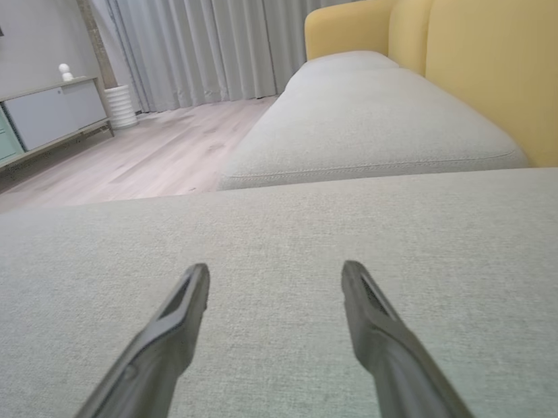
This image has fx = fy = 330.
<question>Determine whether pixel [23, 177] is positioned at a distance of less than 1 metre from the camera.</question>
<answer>No</answer>
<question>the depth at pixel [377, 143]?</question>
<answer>About 0.61 metres</answer>
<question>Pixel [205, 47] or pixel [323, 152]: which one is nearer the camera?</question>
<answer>Pixel [323, 152]</answer>
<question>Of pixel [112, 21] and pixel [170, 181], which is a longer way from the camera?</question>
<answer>Pixel [112, 21]</answer>
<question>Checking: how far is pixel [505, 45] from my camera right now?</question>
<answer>About 0.71 metres</answer>
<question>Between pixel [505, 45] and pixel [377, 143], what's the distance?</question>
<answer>About 0.38 metres</answer>
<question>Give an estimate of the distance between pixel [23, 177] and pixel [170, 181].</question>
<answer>About 1.31 metres</answer>
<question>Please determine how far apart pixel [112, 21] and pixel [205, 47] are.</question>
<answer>About 0.99 metres</answer>
